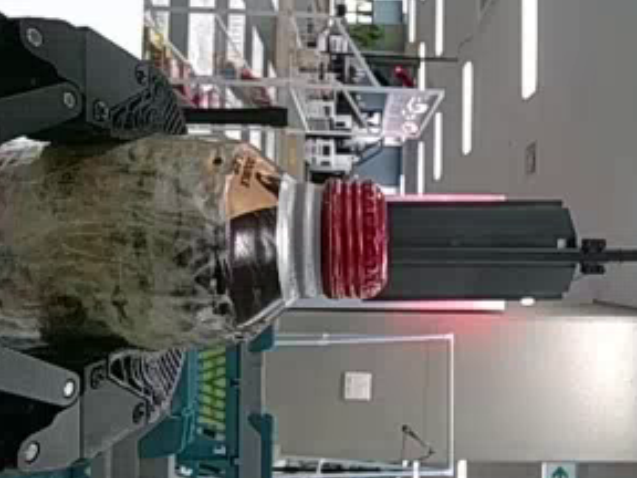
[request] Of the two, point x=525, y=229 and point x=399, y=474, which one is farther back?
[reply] Point x=399, y=474
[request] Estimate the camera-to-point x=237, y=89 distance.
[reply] 6.2 ft
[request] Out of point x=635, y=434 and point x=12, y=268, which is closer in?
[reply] Point x=12, y=268
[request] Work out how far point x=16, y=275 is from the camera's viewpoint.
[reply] 0.5 ft
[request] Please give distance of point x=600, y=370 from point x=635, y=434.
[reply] 1.1 ft
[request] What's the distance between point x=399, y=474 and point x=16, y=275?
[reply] 7.0 ft
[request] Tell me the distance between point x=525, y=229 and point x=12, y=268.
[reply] 5.2 ft
